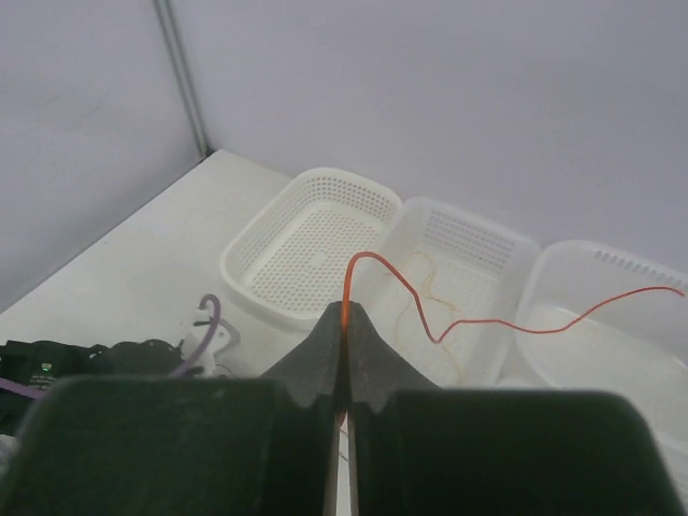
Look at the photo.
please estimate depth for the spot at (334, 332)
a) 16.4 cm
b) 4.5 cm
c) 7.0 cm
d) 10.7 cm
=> d
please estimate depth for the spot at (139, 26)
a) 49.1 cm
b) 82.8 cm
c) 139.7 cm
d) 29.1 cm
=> b
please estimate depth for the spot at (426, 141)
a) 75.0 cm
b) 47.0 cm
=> a
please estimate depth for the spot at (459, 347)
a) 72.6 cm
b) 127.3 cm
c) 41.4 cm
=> a
